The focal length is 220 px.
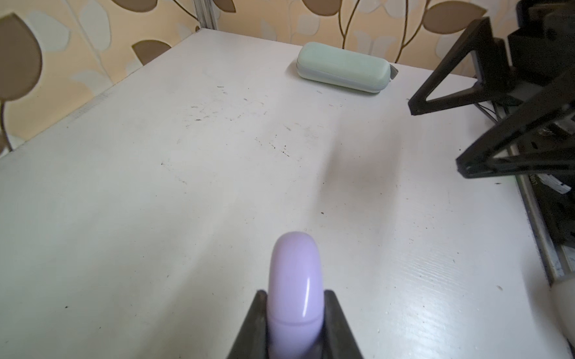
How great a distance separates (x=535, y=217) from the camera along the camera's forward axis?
0.841ft

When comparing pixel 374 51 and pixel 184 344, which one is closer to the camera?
pixel 184 344

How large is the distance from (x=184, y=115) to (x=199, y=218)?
0.664 feet

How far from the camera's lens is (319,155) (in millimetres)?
323

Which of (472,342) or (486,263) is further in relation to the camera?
(486,263)

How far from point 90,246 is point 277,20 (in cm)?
61.1

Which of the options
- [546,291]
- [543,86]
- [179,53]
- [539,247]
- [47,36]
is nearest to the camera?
[543,86]

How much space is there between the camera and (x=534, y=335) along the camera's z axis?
0.623ft

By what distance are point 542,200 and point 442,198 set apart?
0.396ft

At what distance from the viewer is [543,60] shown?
5.88 inches

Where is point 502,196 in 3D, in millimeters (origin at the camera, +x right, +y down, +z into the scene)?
(284, 21, 276)

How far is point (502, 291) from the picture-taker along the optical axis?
0.212 meters

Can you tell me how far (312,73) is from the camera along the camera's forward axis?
42.2 cm

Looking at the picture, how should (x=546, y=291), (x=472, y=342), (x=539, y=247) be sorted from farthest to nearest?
(x=539, y=247), (x=546, y=291), (x=472, y=342)

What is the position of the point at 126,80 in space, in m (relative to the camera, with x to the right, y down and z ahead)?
(-0.326, -0.189, 0.457)

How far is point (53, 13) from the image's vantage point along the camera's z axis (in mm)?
366

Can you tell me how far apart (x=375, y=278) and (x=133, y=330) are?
233 millimetres

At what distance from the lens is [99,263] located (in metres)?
0.240

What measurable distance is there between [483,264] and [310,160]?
0.230m

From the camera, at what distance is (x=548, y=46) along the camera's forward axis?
143mm

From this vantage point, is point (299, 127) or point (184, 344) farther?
point (299, 127)

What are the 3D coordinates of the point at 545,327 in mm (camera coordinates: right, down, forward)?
(240, 129, 193)

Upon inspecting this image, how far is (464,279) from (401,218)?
8.0 cm
